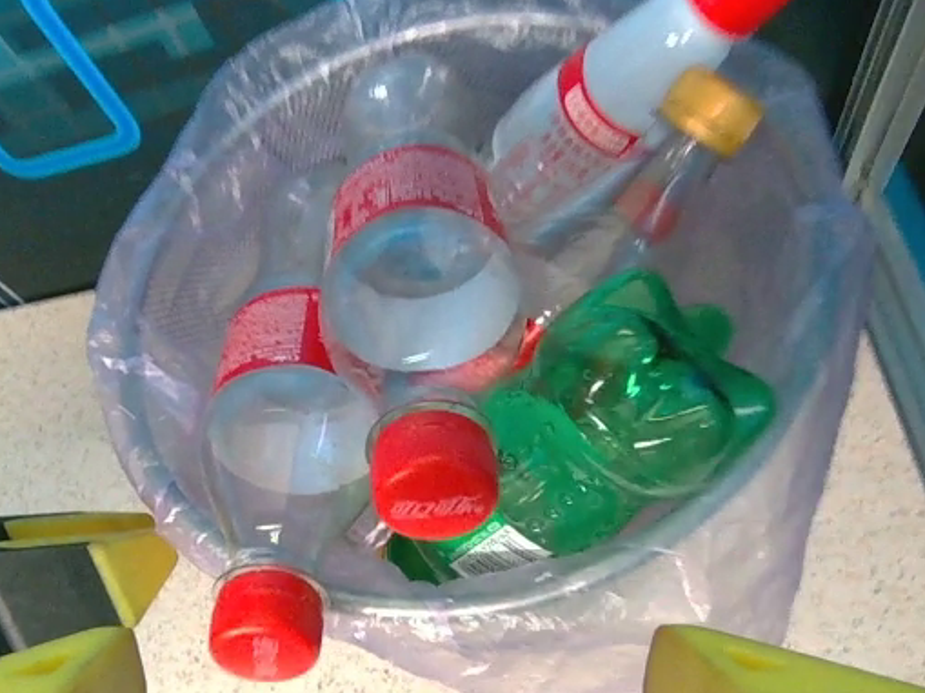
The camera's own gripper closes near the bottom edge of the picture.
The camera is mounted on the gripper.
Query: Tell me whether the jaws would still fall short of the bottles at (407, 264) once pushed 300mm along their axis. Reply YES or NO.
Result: NO
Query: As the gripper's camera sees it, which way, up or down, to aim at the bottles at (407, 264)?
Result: Up
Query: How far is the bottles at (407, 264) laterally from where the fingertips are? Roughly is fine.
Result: Right 6mm
